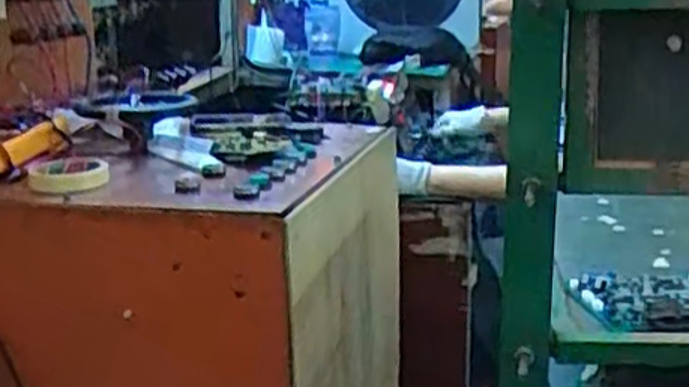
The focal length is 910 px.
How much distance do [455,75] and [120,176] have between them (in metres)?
0.996

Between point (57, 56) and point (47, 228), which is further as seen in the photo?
point (57, 56)

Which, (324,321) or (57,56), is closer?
(324,321)

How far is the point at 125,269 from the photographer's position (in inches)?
40.40

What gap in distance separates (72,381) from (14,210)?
20.9 cm

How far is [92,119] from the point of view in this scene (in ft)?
4.060

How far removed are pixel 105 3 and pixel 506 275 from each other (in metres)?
0.991

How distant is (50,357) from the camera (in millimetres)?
1036

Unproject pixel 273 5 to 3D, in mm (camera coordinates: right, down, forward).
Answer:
(-179, -480, 2312)

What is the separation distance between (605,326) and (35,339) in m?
0.637

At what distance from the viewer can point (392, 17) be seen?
95.22 inches

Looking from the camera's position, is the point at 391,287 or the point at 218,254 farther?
the point at 391,287

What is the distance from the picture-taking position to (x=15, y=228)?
3.511 ft

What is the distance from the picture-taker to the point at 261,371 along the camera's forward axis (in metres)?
0.986

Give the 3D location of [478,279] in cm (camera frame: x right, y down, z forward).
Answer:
(22.6, 14.6, 152.5)

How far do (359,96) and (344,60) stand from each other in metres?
0.511

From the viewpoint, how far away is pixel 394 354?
1592 millimetres

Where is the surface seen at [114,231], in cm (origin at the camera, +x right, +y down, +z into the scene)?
(-25.8, 4.3, 104.0)

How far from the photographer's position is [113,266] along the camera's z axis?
40.55 inches

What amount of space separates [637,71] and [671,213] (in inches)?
16.35

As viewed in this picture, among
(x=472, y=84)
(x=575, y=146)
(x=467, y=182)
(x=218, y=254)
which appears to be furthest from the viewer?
(x=472, y=84)

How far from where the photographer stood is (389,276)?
4.972 ft

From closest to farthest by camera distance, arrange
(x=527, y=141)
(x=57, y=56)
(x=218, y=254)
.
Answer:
(x=218, y=254) → (x=527, y=141) → (x=57, y=56)
